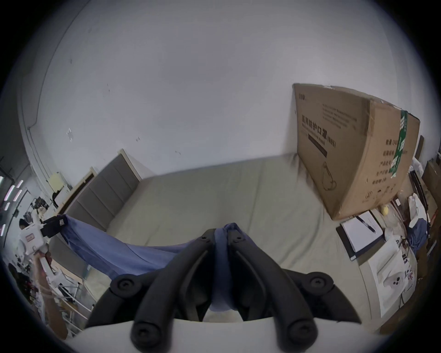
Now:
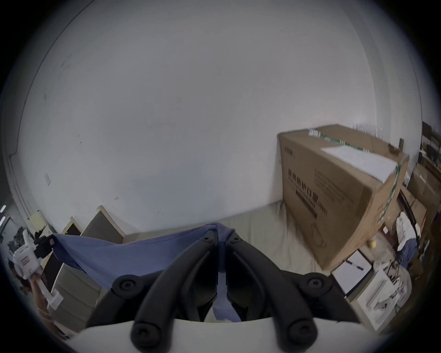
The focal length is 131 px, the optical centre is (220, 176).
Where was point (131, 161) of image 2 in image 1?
[156, 102]
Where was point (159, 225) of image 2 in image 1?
[175, 166]
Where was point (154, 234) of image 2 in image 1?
[168, 175]
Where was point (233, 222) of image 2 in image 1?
[245, 167]
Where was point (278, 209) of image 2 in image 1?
[292, 159]
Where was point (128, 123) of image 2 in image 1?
[156, 69]
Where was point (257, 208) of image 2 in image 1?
[270, 155]
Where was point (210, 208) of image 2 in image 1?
[225, 149]
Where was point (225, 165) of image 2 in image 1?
[242, 106]
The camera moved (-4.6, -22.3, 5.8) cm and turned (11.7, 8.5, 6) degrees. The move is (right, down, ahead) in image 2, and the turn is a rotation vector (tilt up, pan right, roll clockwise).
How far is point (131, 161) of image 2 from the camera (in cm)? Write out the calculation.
Same point in image 1: (156, 102)
Lens distortion: too large to triangulate
Depth by eye ≈ 72.5 cm
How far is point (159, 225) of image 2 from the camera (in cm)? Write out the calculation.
Same point in image 1: (175, 166)
Lens distortion: too large to triangulate
Depth by eye ≈ 97.6 cm
